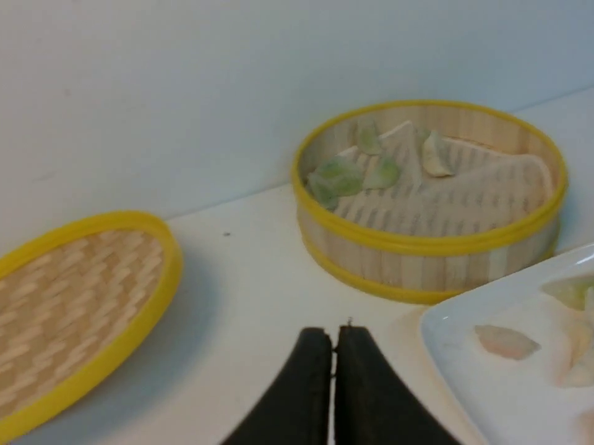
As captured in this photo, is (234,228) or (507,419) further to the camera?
(234,228)

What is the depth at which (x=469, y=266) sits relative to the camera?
1.459 ft

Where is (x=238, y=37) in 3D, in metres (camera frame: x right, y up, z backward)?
(-0.055, 0.175, -0.533)

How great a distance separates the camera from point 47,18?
0.460 meters

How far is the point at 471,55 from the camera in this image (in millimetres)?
662

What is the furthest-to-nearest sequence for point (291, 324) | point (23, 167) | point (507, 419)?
point (23, 167)
point (291, 324)
point (507, 419)

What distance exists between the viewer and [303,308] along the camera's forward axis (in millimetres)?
477

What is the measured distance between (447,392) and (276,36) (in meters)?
0.364

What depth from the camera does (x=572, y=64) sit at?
73.6 cm

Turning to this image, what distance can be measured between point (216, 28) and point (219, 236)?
0.198 meters

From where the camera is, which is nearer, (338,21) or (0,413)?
(0,413)

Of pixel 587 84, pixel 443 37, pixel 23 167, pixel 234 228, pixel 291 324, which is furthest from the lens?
pixel 587 84

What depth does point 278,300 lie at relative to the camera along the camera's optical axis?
48.6 cm

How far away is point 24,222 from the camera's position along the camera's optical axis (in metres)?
0.545

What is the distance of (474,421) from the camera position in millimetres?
377

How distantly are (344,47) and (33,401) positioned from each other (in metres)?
0.434

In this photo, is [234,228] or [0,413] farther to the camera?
[234,228]

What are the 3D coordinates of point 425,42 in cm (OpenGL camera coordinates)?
(14.4, 20.2, -62.5)

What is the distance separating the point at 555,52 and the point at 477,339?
1.523 ft

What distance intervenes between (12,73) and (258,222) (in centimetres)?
25.1

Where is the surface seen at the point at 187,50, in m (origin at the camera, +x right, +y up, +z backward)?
(-0.100, 0.158, -0.520)

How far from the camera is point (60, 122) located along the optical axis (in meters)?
0.508

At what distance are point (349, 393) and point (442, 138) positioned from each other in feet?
1.933
